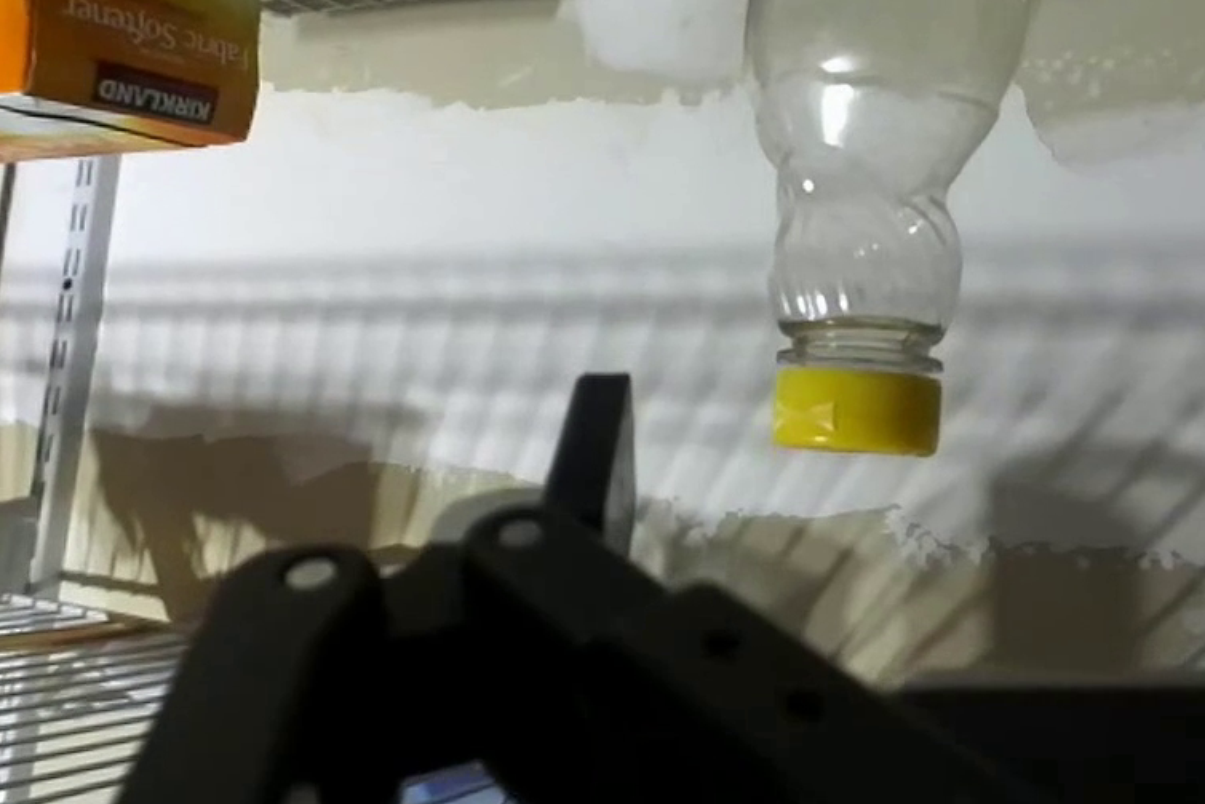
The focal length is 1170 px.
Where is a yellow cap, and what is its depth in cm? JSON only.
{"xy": [849, 408], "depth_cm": 23.4}
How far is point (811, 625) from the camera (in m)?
0.544
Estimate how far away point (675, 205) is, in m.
0.620
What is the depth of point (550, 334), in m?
0.643
